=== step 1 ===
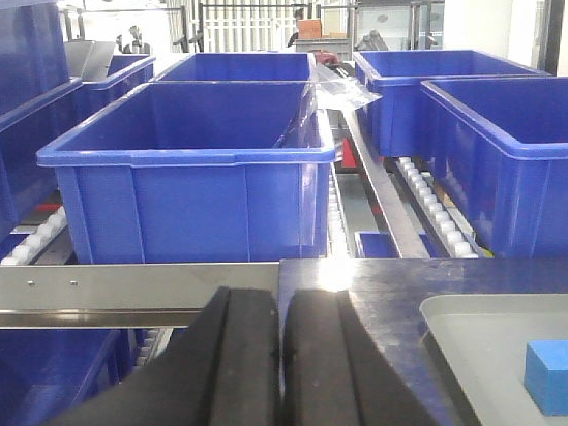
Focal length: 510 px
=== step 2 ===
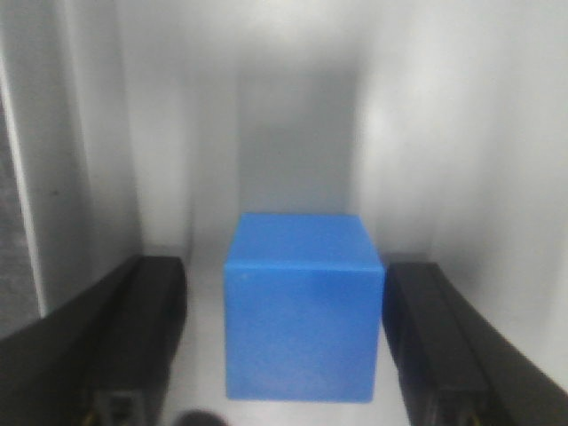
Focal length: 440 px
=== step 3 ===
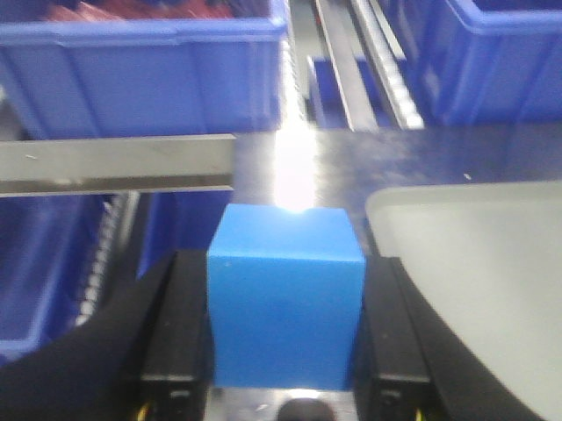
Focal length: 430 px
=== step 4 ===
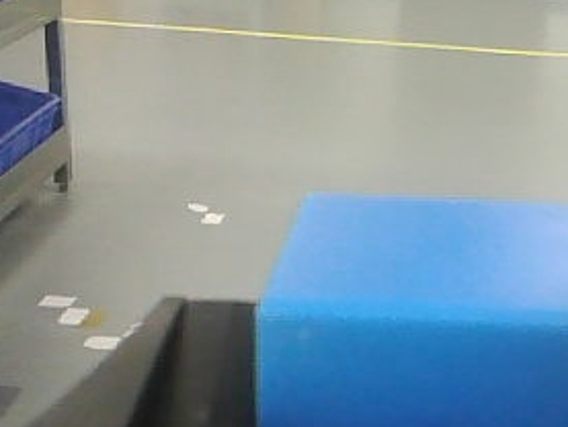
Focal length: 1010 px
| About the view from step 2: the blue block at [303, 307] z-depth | 10cm. |
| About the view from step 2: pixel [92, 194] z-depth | 12cm. |
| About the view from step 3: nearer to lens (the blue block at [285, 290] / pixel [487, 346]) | The blue block at [285, 290]. |
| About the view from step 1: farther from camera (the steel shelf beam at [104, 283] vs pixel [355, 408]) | The steel shelf beam at [104, 283]. |
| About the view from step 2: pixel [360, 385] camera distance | 10cm. |
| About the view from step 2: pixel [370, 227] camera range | 13cm. |
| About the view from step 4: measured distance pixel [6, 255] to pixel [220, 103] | 118cm. |
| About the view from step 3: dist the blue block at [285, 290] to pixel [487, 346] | 27cm. |
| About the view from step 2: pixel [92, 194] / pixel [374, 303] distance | 8cm. |
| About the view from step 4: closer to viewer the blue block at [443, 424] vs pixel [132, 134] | The blue block at [443, 424]. |
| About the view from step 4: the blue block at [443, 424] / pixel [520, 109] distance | 338cm. |
